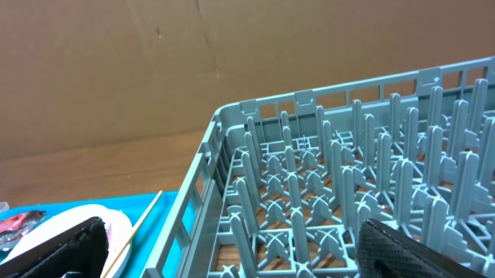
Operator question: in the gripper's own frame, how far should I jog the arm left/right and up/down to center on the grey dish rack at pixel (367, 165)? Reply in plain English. Go 185 millimeters right and 118 millimeters down.
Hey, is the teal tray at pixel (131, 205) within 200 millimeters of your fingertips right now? No
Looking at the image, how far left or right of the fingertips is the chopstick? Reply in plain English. Roughly 125 millimeters left.
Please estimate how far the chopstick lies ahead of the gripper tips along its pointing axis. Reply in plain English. 184 millimeters ahead.
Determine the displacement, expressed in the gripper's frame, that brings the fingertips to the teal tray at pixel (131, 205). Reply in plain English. The gripper should go 165 millimeters left, 211 millimeters down and 271 millimeters forward.
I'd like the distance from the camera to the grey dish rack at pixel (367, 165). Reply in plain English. Close to 362 millimeters.
